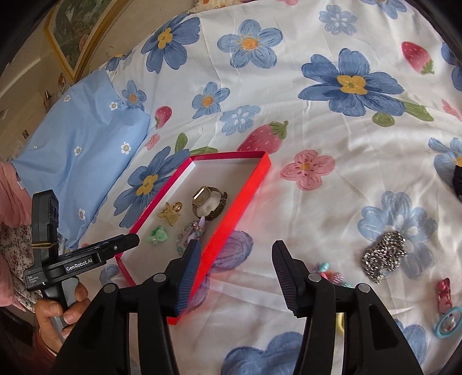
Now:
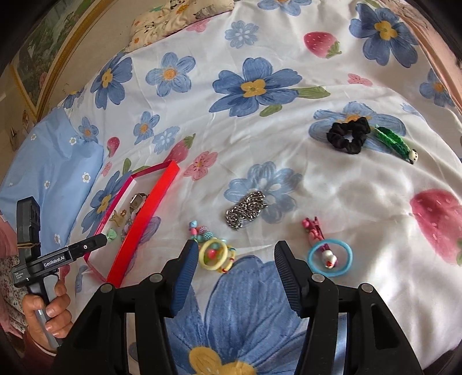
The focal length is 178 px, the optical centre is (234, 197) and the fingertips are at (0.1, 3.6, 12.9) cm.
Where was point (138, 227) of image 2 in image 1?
[216, 243]
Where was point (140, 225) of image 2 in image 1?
[219, 240]
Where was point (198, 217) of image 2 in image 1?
[322, 253]
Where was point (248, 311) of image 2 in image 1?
out of view
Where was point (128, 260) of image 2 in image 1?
[194, 289]
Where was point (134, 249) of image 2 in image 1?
[206, 274]
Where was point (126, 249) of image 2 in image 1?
[197, 273]
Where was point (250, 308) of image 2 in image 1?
out of view
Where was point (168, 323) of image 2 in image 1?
out of view
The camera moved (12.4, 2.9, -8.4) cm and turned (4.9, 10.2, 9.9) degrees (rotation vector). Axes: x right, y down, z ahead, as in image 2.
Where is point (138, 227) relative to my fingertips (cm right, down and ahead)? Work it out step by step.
Match in image 1: (216, 243)
Lens distortion: too large to triangulate
Depth ≈ 28.2 cm
Right of the camera ≈ -17.2 cm
Down from the camera ≈ 5.3 cm
From the fingertips = (right, down, depth) - fingertips = (-17.2, 5.3, 28.2) - (0.1, 3.6, 12.9) = (-17.3, 1.7, 15.3) cm
Between the fingers? no
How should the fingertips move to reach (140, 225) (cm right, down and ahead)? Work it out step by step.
Match in image 1: (219, 240)
Lens distortion: too large to triangulate
Depth ≈ 28.6 cm
Right of the camera ≈ -17.0 cm
Down from the camera ≈ 4.9 cm
From the fingertips = (right, down, depth) - fingertips = (-17.0, 4.9, 28.6) - (0.1, 3.6, 12.9) = (-17.1, 1.3, 15.7) cm
Between the fingers? no
